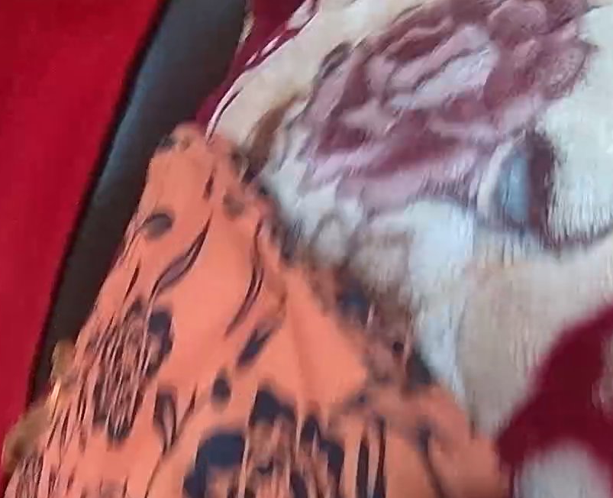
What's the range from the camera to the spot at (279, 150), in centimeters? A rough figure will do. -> 23 centimeters.
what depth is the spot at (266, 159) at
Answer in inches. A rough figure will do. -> Close to 9 inches.
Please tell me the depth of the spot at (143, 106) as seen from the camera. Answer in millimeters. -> Estimated at 432 millimeters.
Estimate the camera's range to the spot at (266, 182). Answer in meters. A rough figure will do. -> Roughly 0.22 meters from the viewpoint.
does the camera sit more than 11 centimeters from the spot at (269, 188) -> Yes
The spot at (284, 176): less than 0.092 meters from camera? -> No
